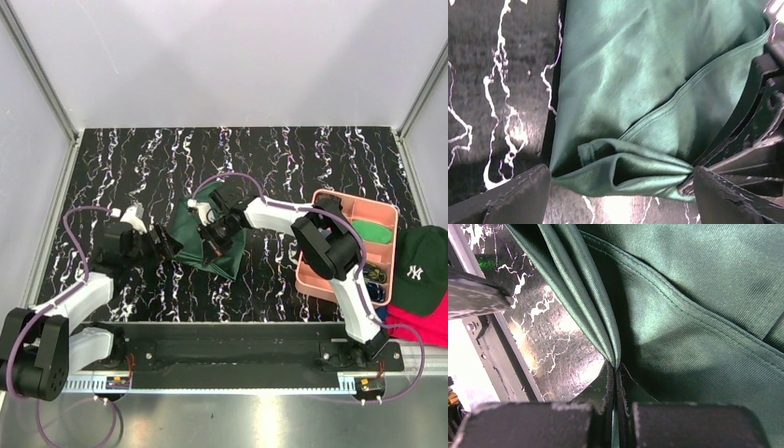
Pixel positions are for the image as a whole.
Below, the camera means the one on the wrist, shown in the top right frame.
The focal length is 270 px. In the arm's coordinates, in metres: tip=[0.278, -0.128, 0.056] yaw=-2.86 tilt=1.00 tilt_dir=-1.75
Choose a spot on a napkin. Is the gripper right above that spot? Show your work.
Napkin: at (647, 73)
Going straight down, the gripper lands at: (602, 168)
Error right in the picture ~ 0.053 m
Error up in the picture ~ 0.070 m
Picture right, in the arm's axes = (cos(yaw), sin(yaw)) = (cos(-2.86), sin(-2.86)) = (-0.961, -0.278)
Picture up, in the arm's axes = (-sin(yaw), cos(yaw)) = (0.278, -0.961)
Move = error right * picture right + error up * picture up = 0.053 * (-0.961, -0.278) + 0.070 * (0.278, -0.961) = (-0.031, -0.082) m
New position = tip + move = (0.278, -0.128) + (-0.031, -0.082) = (0.247, -0.210) m
Length of the move = sqrt((-0.031)**2 + (-0.082)**2) = 0.088 m
Lined up (within 0.02 m)? 0.088 >= 0.02, so no
